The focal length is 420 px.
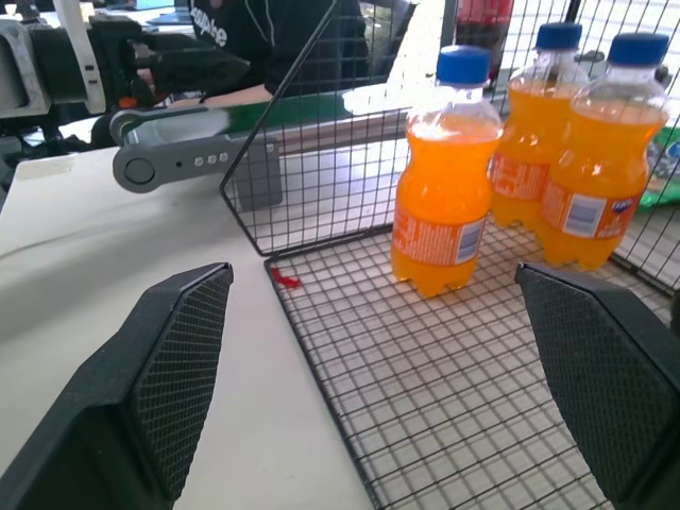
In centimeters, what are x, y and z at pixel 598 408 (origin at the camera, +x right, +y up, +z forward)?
(4.5, -2.6, 7.0)

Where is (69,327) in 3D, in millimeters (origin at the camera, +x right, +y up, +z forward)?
(-186, -51, 289)

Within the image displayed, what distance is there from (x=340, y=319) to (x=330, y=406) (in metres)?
0.070

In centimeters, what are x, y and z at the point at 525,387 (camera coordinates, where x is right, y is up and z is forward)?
(11.0, -7.7, 24.1)

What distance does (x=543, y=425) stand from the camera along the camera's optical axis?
0.724 feet

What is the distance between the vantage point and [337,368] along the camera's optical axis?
25.5cm

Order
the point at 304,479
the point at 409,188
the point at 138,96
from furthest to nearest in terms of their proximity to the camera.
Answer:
the point at 138,96
the point at 409,188
the point at 304,479

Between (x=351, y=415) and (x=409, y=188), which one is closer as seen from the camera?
(x=351, y=415)

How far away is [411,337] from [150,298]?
0.223m

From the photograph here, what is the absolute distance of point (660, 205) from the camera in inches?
15.41

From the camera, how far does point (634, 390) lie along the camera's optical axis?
6.2 cm

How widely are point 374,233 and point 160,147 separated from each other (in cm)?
19.4

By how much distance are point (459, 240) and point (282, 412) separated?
15.4 cm

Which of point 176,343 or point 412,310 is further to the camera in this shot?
point 412,310

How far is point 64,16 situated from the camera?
0.273 metres

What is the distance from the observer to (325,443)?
8.50 inches

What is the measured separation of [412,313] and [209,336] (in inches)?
8.86

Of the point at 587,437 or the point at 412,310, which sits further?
the point at 412,310

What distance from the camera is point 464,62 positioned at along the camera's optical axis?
0.754ft

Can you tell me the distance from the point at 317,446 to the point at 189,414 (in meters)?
0.160

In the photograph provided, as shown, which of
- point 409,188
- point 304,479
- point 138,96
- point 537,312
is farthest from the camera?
point 138,96

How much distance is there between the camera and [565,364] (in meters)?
0.080

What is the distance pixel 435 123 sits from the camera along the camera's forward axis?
0.247 metres
